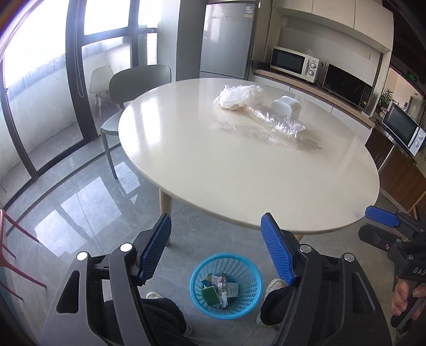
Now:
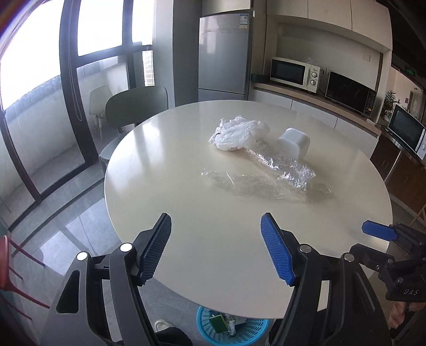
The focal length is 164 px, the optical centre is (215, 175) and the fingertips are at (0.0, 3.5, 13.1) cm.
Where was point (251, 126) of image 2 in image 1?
[251, 88]
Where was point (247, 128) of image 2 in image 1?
[248, 89]
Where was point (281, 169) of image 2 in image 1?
[276, 121]
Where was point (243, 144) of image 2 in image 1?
[244, 101]
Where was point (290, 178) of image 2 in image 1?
[283, 127]
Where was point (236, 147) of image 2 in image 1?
[238, 104]
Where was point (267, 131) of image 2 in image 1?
[265, 96]
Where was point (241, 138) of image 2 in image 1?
[242, 95]
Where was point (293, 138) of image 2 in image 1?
[287, 101]
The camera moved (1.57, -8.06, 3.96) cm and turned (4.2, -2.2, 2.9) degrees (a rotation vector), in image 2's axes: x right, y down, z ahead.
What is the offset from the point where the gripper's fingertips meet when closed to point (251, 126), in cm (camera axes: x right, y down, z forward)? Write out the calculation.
Same point in image 1: (251, 88)
Lens distortion: too large to triangulate
Depth by eye ≈ 27.2 cm
Right of the camera ≈ 6.2 cm
Down from the camera ≈ -8.5 cm
From the fingertips = (right, down, depth) - fingertips = (6.2, -8.5, 27.2) - (0.0, 3.5, 13.1) = (6.2, -12.0, 14.1) cm
Between the fingers? no
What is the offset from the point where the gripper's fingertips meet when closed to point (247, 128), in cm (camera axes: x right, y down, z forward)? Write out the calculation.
Same point in image 1: (248, 89)
Lens distortion: too large to triangulate
Depth by eye ≈ 27.5 cm
Right of the camera ≈ 5.5 cm
Down from the camera ≈ -8.3 cm
From the fingertips = (right, down, depth) - fingertips = (5.5, -8.3, 27.5) - (0.0, 3.5, 13.1) = (5.5, -11.8, 14.4) cm
Between the fingers? no
